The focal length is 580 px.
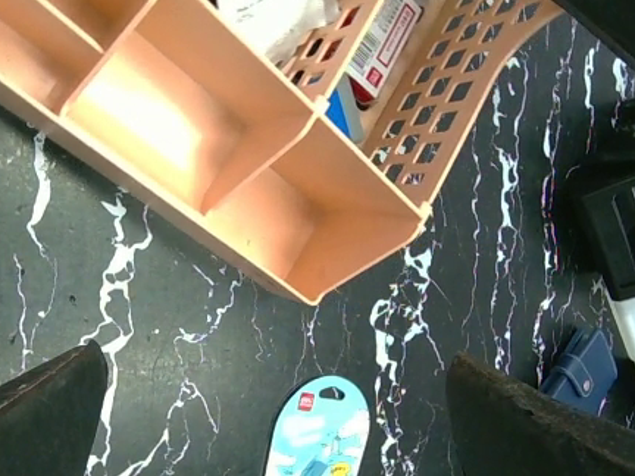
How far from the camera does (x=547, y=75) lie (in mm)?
504

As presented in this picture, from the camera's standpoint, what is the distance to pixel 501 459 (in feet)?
0.356

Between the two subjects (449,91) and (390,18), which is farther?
(390,18)

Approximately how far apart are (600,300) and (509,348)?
143 millimetres

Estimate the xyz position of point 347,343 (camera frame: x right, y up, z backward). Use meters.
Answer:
(0.020, -0.072, -0.389)

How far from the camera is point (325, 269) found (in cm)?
32.9

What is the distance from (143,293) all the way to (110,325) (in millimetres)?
24

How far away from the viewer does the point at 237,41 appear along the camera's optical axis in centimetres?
25.5

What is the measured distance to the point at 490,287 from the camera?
474mm

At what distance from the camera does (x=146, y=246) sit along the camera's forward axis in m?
0.304

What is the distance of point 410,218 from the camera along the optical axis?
30.0 cm

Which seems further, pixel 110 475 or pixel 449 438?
pixel 449 438

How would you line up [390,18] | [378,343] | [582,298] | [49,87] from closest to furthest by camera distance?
[49,87] < [390,18] < [378,343] < [582,298]

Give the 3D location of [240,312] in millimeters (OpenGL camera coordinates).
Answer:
(-46, -44, -339)

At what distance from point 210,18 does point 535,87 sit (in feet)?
1.100

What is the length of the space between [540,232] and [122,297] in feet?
1.194

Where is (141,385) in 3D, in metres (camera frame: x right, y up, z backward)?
(-0.096, -0.081, -0.305)

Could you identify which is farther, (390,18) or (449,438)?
(449,438)

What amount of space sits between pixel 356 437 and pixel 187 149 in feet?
0.746

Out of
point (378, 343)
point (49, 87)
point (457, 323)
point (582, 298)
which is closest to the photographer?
point (49, 87)

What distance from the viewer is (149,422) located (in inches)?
12.13

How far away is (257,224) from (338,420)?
150mm

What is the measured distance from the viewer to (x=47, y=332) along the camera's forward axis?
0.275 meters
